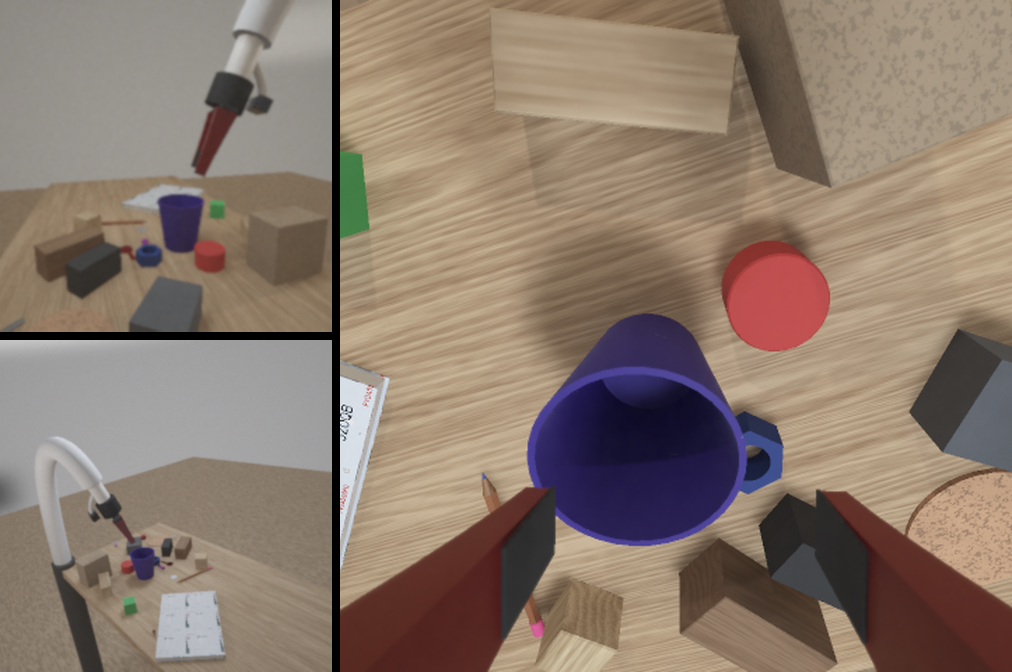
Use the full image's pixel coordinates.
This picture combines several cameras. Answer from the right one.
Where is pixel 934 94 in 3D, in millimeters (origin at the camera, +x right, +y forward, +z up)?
(75, 137, 70)

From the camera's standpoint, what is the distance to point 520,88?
18.2 centimetres

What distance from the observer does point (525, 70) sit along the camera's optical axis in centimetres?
17.9

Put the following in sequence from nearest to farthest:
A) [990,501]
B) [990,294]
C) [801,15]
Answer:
[801,15] → [990,294] → [990,501]

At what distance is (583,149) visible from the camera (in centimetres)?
22.5

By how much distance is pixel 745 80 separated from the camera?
0.214 metres

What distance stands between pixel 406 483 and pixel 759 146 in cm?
28.4

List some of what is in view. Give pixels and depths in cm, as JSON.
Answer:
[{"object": "cup", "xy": [640, 439], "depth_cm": 25.5}, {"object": "box", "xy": [874, 77], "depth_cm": 13.5}, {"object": "nut", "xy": [760, 462], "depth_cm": 28.5}, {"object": "cylinder", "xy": [774, 296], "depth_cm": 22.2}, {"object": "block", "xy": [612, 72], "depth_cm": 17.9}]

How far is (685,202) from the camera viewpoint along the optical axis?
234 mm

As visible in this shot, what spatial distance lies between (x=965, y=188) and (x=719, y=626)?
0.914 ft

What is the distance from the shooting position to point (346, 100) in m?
0.217

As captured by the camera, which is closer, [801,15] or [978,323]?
[801,15]

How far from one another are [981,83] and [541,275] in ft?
0.650

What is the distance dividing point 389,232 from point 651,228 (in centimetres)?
12.9

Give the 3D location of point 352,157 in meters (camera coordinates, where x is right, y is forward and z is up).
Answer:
(-0.145, 0.219, 0.080)

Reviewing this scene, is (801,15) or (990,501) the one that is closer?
(801,15)

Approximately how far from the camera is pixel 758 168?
22.8 cm

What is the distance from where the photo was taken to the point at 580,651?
0.304 metres
